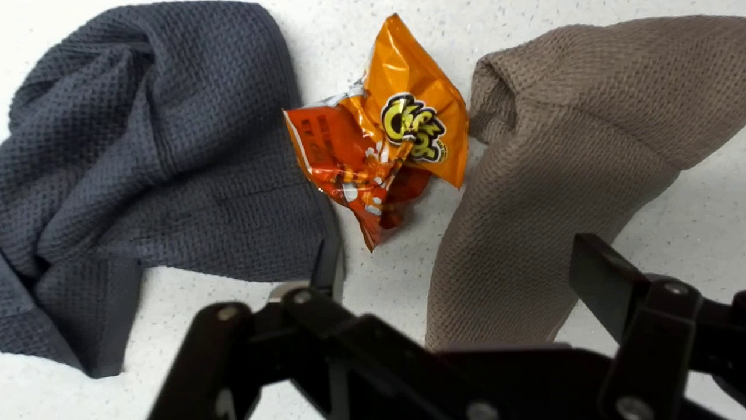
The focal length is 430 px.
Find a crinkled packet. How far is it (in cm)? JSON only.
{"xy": [382, 136], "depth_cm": 26.1}
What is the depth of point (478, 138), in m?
0.299
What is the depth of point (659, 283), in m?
0.114
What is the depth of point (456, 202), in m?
0.312
